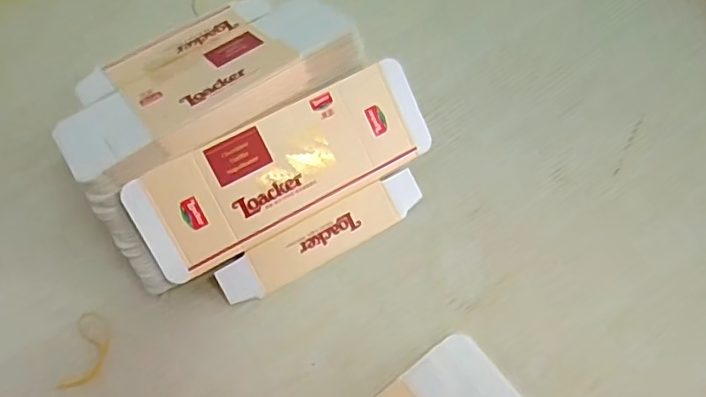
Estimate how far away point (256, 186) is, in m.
0.349
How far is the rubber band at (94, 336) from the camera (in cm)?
33.0
